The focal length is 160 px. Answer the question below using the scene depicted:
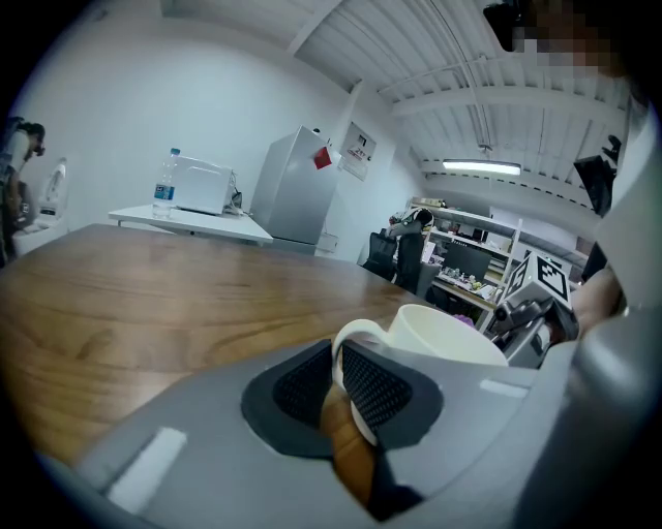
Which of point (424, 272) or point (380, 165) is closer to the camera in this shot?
point (424, 272)

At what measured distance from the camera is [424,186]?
3171 mm

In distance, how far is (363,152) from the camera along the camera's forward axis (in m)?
1.76

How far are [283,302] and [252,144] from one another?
1784 millimetres

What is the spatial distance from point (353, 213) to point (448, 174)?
2.80 m

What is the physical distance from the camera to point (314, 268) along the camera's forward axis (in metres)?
0.49

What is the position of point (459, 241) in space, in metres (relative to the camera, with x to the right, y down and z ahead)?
(2.055, -0.368, 2.146)

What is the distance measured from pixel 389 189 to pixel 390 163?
41.4 centimetres

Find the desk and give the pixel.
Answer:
(124, 289)

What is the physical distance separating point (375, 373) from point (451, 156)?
3.76m

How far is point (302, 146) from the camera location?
3.220ft

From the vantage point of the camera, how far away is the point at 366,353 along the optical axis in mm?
84

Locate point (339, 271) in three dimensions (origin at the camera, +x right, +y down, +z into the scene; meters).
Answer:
(0.019, 0.027, 0.553)

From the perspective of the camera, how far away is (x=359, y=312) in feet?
0.95

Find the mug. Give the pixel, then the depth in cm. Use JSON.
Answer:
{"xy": [445, 333], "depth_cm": 11.6}

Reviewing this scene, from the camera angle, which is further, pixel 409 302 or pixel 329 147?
pixel 329 147

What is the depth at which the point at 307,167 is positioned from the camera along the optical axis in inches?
42.81

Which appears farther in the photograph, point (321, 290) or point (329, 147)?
point (329, 147)

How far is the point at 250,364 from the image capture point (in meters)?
0.07
